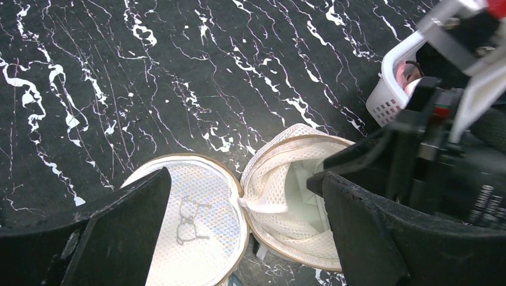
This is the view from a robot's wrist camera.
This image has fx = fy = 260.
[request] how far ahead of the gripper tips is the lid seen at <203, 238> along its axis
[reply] 0.028 metres
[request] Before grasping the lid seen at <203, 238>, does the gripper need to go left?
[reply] Yes
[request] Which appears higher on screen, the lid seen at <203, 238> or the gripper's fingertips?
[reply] The gripper's fingertips
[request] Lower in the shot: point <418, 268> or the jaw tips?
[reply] Point <418, 268>
